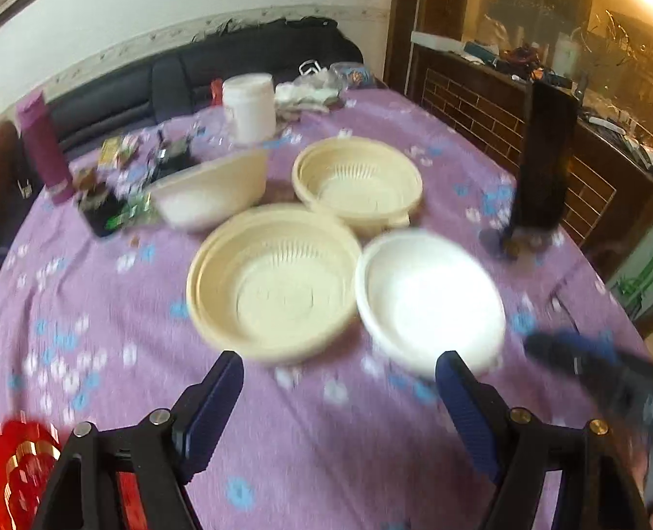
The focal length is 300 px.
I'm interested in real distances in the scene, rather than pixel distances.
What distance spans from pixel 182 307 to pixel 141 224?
0.519ft

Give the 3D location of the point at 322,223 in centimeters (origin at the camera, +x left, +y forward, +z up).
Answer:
(0.4, 26.5, 3.8)

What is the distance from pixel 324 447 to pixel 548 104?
1.211 feet

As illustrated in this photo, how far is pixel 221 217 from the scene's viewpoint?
27.5 centimetres

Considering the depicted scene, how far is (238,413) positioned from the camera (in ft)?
0.664

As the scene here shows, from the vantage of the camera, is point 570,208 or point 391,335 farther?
point 570,208

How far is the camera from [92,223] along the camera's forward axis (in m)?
0.304

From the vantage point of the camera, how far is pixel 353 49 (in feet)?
4.217

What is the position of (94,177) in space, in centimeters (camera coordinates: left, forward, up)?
(30.3, 29.0, 11.6)

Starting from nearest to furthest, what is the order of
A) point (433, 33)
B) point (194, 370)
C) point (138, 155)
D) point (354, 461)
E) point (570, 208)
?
point (354, 461) → point (194, 370) → point (138, 155) → point (570, 208) → point (433, 33)

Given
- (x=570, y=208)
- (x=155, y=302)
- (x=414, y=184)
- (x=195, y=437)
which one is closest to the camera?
(x=195, y=437)

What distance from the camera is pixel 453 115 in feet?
3.473

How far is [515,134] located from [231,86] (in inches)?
35.55

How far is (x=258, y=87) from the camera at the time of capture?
396 millimetres

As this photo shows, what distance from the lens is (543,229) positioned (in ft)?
0.874

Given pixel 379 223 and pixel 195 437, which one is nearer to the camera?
pixel 195 437

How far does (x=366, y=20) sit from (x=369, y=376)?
190.0cm

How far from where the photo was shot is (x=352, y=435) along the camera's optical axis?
19.4 cm

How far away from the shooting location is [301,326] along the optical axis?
252 mm

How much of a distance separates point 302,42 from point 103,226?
138.3 centimetres

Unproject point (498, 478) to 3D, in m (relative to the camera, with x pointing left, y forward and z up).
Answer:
(-0.043, 0.051, -0.053)

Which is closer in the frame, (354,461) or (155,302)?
(354,461)

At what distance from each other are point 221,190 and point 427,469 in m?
0.290
